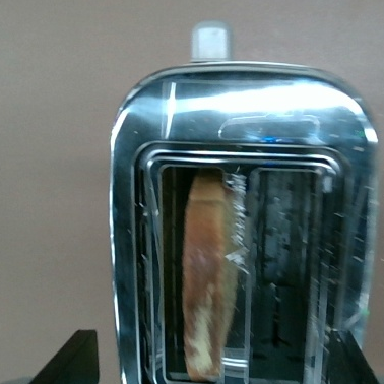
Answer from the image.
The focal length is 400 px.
How far away from the viewer does the slice at (206, 276) sit? Use a full sentence. The range from the camera to the slice at (206, 276) is 181 mm.
How far away from the viewer does the toaster at (247, 99) sit? Use a full sentence. The range from the camera to the toaster at (247, 99) is 204 mm.
For alignment with the toaster at (247, 99), would you move the gripper left or right? Use a full sentence. From the hand's current position, the toaster at (247, 99) is to the right.
Q: lateral offset of the slice at (206, 276) from the end effector's fingertips. Use a full sentence. The left/right gap between the gripper fingers and the slice at (206, 276) measures 5 mm to the left.
